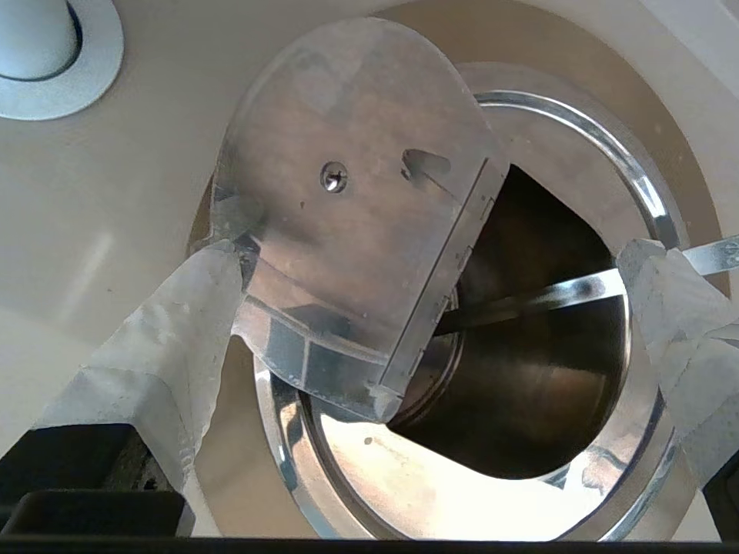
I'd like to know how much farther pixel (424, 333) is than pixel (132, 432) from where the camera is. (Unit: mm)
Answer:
138 mm.
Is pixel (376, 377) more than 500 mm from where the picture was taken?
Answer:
No.
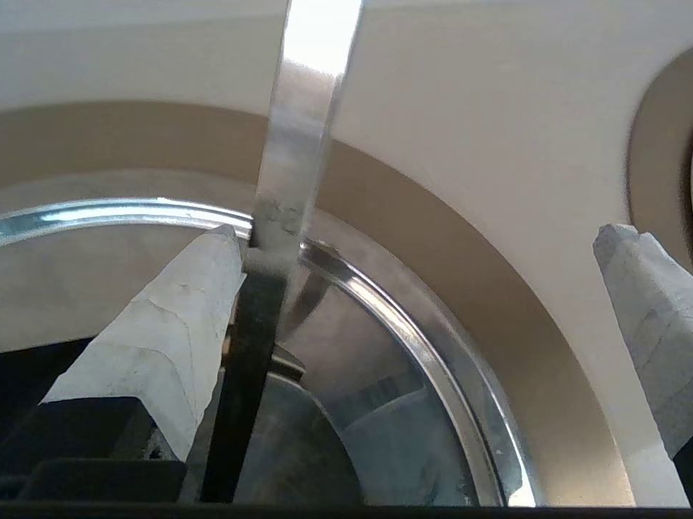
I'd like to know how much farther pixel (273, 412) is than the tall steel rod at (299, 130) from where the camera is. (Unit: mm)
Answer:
46 mm.
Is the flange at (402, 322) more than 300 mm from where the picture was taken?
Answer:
No.
